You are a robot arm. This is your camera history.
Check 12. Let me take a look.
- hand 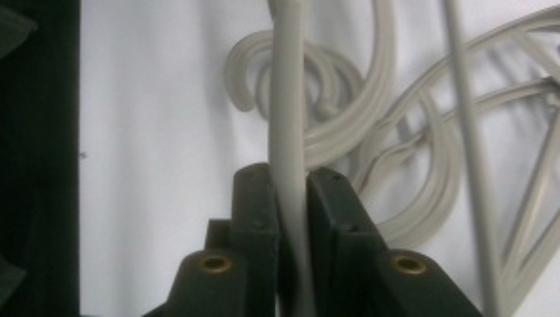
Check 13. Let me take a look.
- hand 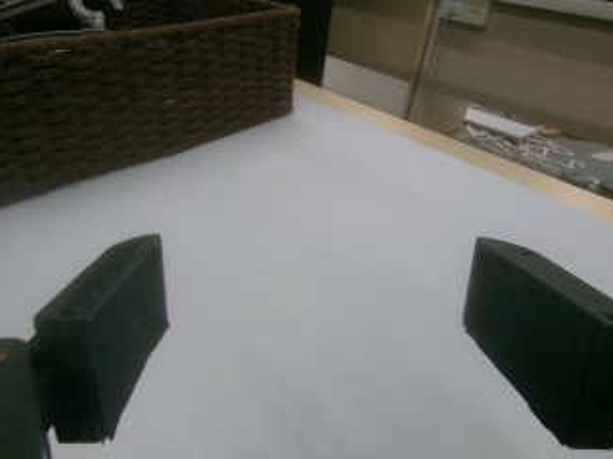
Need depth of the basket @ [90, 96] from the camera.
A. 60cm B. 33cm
B
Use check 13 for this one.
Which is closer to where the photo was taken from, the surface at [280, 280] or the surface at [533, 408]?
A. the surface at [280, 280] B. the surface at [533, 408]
B
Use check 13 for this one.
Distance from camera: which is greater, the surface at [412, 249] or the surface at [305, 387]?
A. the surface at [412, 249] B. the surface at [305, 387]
A
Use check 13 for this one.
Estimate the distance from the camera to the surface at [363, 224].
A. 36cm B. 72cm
A
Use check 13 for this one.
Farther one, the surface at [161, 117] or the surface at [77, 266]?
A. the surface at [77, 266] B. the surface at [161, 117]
B
